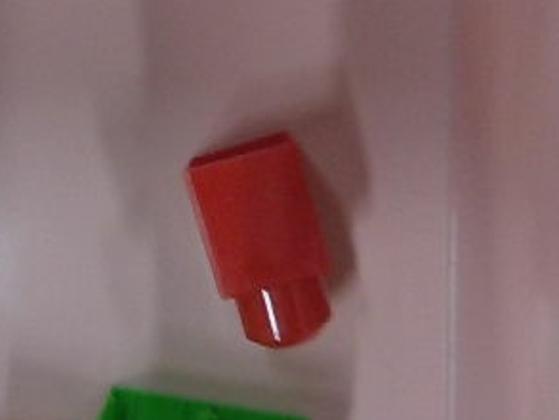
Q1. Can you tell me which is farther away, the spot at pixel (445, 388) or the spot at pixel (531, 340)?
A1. The spot at pixel (445, 388) is the more distant one.

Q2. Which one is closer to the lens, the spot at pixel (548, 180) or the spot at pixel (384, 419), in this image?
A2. The spot at pixel (548, 180).

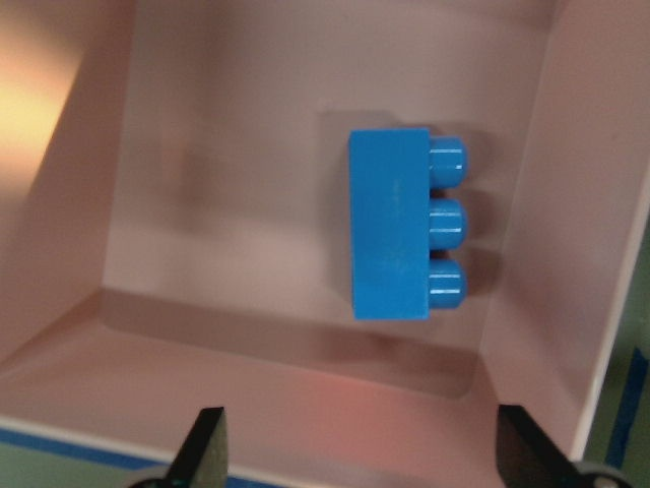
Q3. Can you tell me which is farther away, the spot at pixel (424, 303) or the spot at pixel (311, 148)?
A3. The spot at pixel (311, 148) is the more distant one.

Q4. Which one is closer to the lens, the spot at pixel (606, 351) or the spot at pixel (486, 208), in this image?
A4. The spot at pixel (606, 351).

